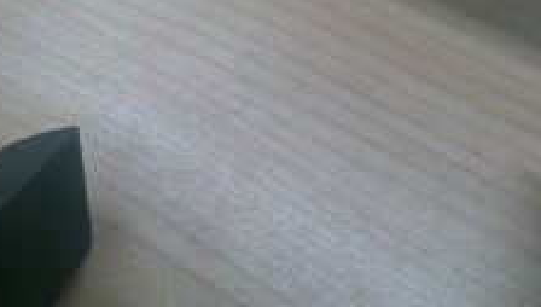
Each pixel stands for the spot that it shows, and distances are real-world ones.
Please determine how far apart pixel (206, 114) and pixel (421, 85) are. Best guess: 6.0 cm.
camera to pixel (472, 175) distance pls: That's 13.5 cm.
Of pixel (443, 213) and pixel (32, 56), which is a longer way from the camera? The more distant is pixel (32, 56).
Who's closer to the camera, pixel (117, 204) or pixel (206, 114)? Looks like pixel (117, 204).
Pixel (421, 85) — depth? I'd estimate 14.6 cm.
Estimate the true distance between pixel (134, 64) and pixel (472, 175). It comes to 9.7 cm.
